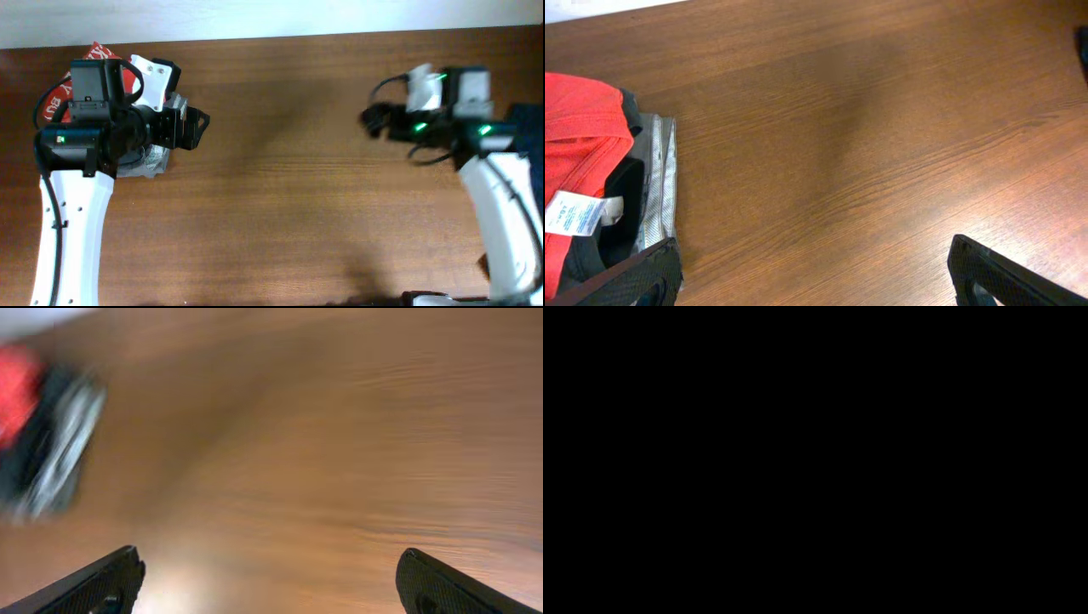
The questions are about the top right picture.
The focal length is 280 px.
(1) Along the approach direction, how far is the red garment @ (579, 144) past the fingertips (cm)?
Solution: 15.8 cm
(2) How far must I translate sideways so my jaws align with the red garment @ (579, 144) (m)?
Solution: 0.219 m left
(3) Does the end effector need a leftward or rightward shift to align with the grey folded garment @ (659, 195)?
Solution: left
